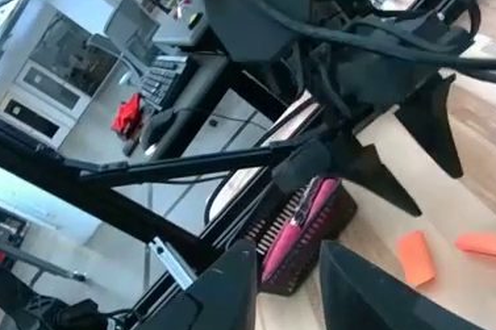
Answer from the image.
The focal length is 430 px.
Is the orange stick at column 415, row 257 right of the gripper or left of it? right
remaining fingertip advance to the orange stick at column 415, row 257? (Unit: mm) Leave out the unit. 233
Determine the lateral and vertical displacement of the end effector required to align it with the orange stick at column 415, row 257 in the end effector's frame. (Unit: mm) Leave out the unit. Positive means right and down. (136, 136)
